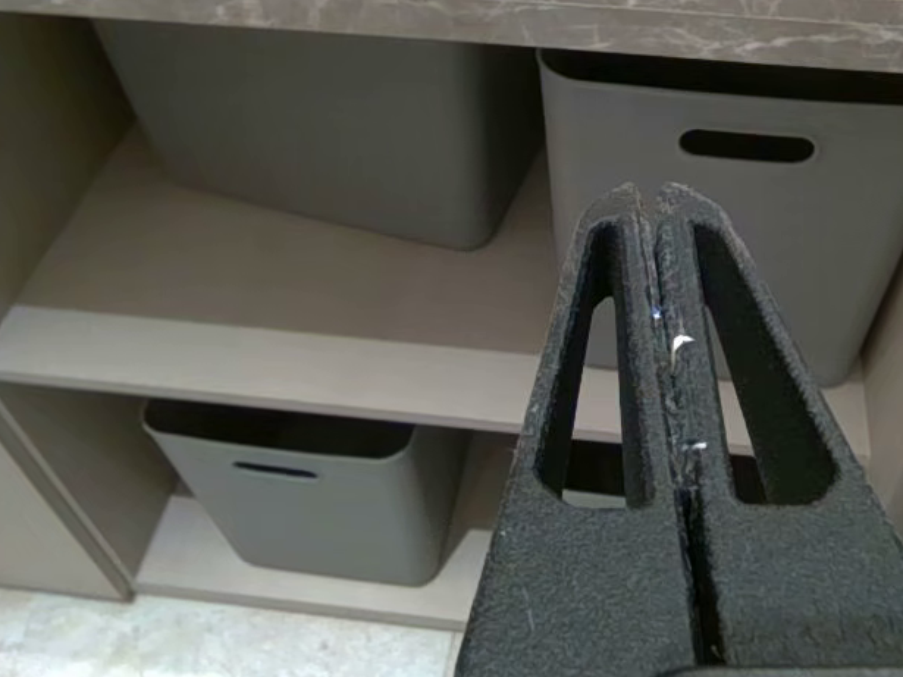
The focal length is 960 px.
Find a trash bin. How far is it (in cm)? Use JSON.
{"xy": [323, 489], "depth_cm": 91.0}
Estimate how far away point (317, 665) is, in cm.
105.6
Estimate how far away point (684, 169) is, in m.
0.594
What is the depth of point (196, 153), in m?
0.872
